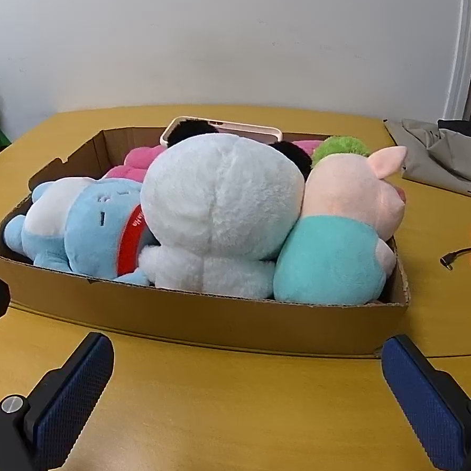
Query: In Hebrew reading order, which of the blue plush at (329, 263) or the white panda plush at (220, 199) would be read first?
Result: The blue plush.
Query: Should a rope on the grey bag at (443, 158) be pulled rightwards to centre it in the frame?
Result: No.
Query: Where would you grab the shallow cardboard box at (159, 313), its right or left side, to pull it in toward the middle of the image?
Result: Right.
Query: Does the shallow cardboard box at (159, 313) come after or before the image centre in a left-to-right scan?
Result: Before.
